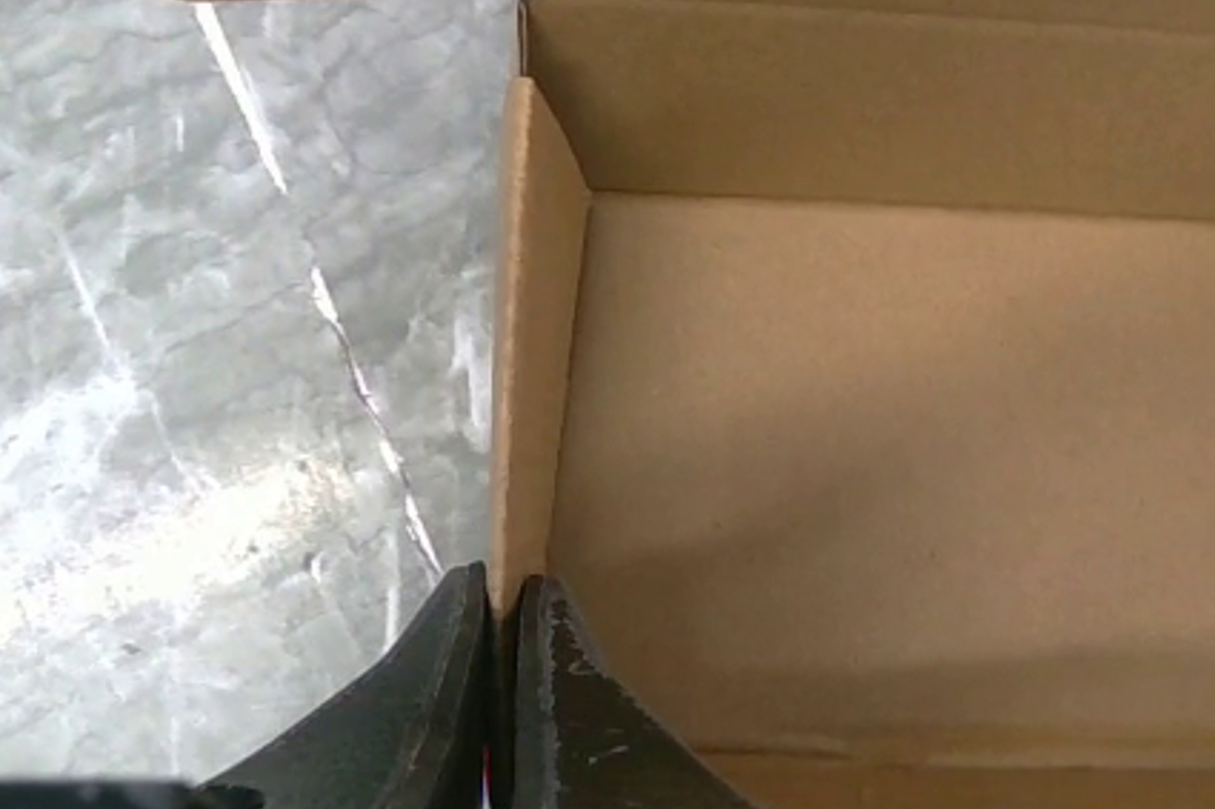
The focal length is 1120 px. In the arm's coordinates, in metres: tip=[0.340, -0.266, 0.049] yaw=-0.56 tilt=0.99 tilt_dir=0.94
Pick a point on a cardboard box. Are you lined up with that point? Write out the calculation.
Cardboard box: at (990, 281)
Going straight down, the gripper lands at: (499, 598)
Gap right in the picture: about 0.084 m
Gap up in the picture: about 0.055 m
Picture right, in the arm's axes = (cos(yaw), sin(yaw)) = (cos(-0.56), sin(-0.56)) = (0.847, -0.531)
Picture up, in the arm's axes = (-sin(yaw), cos(yaw)) = (0.531, 0.847)
Move = gap right * picture right + gap up * picture up = 0.084 * (0.847, -0.531) + 0.055 * (0.531, 0.847) = (0.100, 0.002) m
Target = tip + move = (0.340, -0.266) + (0.100, 0.002) = (0.440, -0.264) m
Length of the move = sqrt(0.100^2 + 0.002^2) = 0.100 m
Lined up (within 0.02 m)? 0.100 >= 0.02, so no
